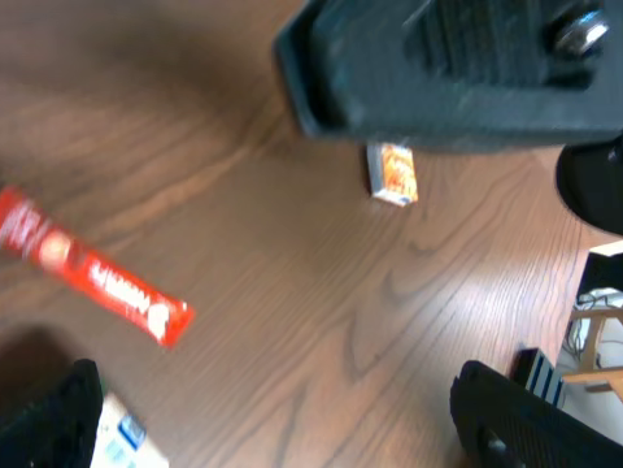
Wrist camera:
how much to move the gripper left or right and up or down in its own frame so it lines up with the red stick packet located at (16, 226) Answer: 17.6 centimetres left, 4.9 centimetres down
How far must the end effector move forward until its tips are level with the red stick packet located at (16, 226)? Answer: ~18.7 centimetres
